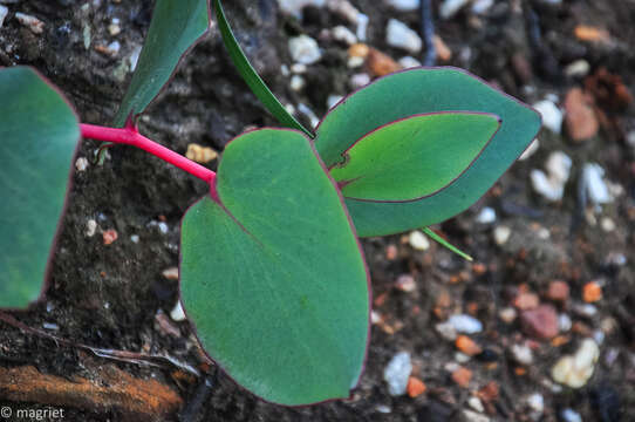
### What distance separates the plant stem at 150,148 from the green leaf at 277,272? Tell me briefly.
Roughly 1.4 inches in a straight line.

### Find the depth of the green leaf at 277,272. Tell me briefly.
That's 6.2 inches.

### Is it the point at 21,54 or the plant stem at 150,148 that's farther from the camera? Tell me briefly.
The point at 21,54 is the more distant one.

### Could you check which is nearer to the camera, the point at 309,345 or the point at 195,99? Tell me briefly.
I'd say the point at 309,345.

### What's the camera depth reading for the point at 382,274? Tell me briefly.
The point at 382,274 sits about 9.7 inches away.

### Quick check: how far is the point at 21,54 from the point at 382,274? Tell me briefly.
Looks like 4.3 inches.

### How far would I have to move to get from the point at 195,99 to the point at 309,345 in a straight line? Tell me briefly.
The distance is about 4.1 inches.

